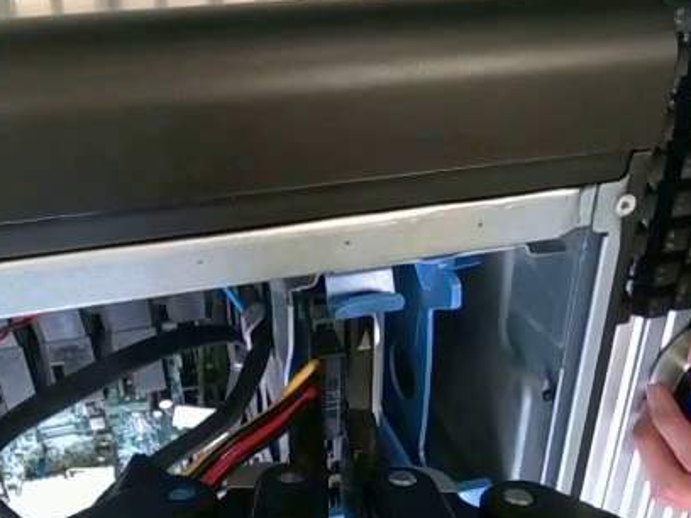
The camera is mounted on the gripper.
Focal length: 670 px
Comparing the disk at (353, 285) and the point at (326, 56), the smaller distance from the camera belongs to the point at (326, 56).
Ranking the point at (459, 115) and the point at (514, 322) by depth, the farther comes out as the point at (514, 322).
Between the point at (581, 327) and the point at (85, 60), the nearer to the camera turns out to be the point at (85, 60).
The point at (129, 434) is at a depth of 12 inches.
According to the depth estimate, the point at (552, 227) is 6 inches from the camera.
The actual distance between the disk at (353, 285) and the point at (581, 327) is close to 2 inches.
